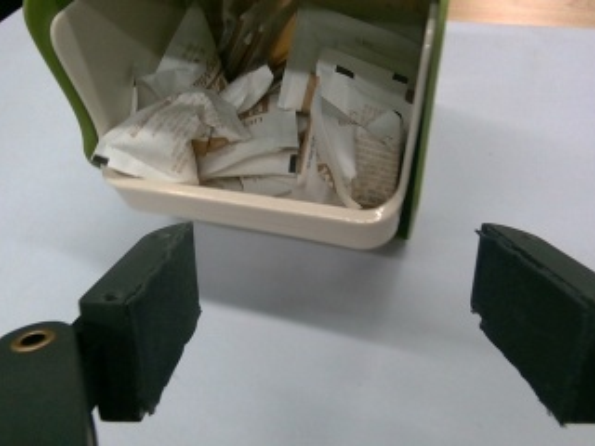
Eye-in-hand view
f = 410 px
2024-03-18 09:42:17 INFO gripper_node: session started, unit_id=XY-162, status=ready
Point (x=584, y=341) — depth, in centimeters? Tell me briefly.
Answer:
Looks like 6.6 cm.
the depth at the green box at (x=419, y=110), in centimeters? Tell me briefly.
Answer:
About 12.3 cm.
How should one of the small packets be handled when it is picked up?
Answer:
It should be grasped gently, so that its thin wrapping does not tear.
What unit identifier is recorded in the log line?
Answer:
The recorded unit identifier is XY-162.
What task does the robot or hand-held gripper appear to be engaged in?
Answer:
The gripper appears to be positioned to pick up an item from, or place one into, the container in front of it.
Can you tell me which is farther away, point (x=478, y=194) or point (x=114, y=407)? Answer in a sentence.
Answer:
Point (x=478, y=194) is deeper.
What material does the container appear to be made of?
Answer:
The container appears to be made of plastic.
